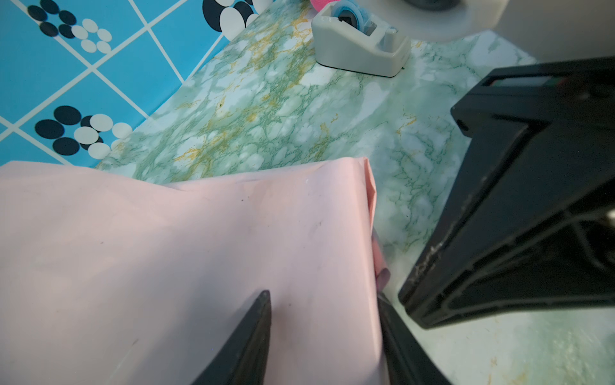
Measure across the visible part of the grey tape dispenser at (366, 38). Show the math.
Actual size ≈ 11.9 cm
Edge pixels: (311, 28), (410, 46)
Size in pixels = √((410 - 311)² + (46 - 28)²) = 101 px
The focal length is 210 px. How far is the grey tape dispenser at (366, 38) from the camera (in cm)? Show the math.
Depth = focal length · actual size / size in pixels = 210 · 11.9 / 101 = 24.7 cm
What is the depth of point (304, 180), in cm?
11.5
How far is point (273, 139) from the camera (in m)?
0.248
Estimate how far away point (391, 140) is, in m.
0.211
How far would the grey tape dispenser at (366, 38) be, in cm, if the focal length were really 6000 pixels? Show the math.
Depth = focal length · actual size / size in pixels = 6000 · 11.9 / 101 = 706.9 cm
